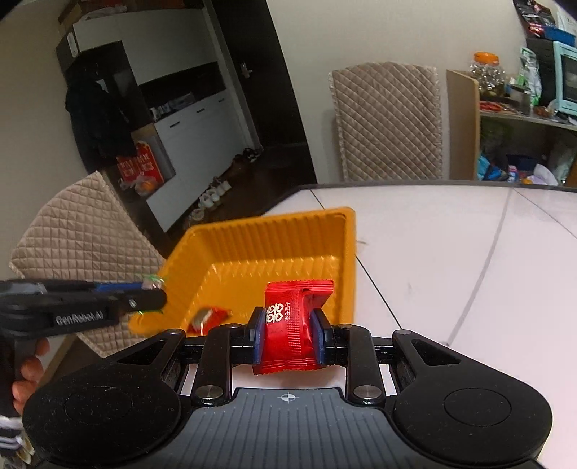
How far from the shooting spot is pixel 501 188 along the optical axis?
0.408 meters

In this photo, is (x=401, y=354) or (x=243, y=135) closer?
(x=401, y=354)

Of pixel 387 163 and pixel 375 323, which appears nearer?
pixel 375 323

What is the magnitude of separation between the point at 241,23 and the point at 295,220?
3.041 meters

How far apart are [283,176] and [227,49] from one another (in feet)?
5.661

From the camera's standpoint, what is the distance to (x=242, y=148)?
2.990 meters

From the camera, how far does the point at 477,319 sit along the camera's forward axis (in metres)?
0.251

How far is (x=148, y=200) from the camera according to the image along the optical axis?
6.161 feet

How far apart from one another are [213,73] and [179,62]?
22.09 inches

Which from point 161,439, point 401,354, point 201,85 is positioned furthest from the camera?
point 201,85

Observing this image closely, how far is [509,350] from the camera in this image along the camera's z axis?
207mm

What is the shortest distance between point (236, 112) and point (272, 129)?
1.561 ft

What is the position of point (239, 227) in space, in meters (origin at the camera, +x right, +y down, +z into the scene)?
(-0.076, -0.033, 0.409)

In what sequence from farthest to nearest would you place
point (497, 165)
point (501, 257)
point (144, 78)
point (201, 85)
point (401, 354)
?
point (201, 85)
point (144, 78)
point (497, 165)
point (501, 257)
point (401, 354)

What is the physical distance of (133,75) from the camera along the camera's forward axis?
1515mm

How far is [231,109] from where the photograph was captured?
2711mm

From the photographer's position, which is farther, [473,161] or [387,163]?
[387,163]

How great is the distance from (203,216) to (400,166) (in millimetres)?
1648

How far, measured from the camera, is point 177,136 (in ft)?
6.765

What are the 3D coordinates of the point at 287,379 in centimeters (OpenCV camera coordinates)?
(-0.2, 14.2, 27.0)

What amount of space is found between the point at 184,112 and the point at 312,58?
1543mm

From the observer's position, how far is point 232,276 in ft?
1.380

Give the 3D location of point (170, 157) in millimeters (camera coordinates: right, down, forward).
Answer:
(-999, -768, 2017)
